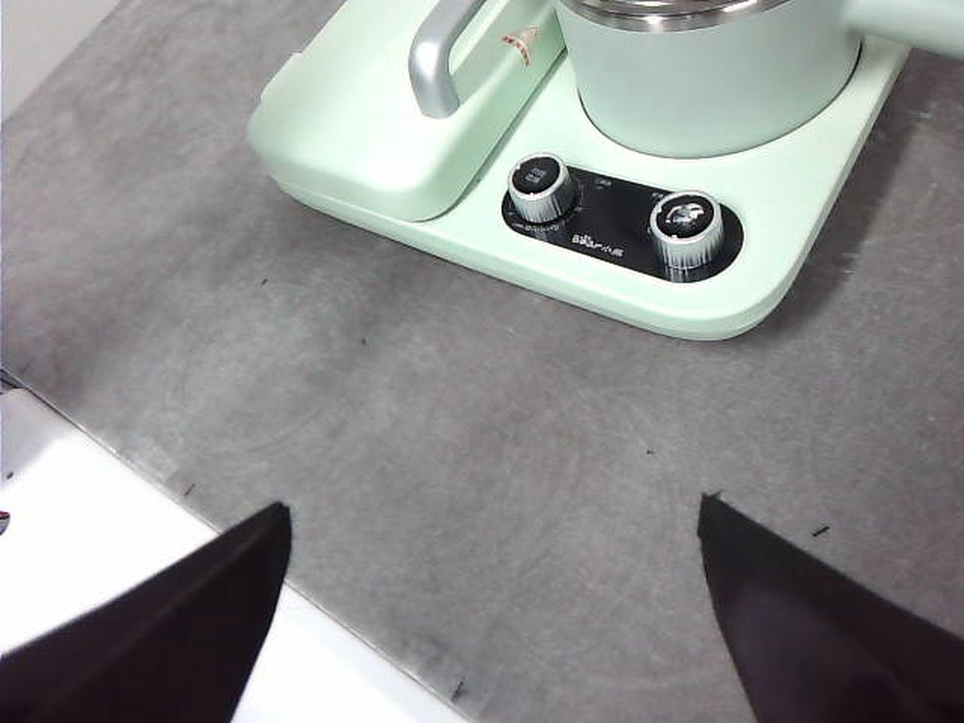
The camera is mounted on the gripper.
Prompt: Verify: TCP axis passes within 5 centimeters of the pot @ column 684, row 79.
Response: No

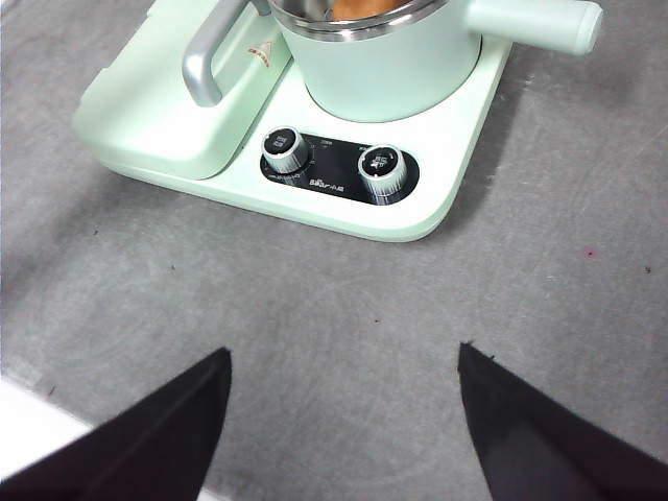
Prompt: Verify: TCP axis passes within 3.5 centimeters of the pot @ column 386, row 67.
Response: No

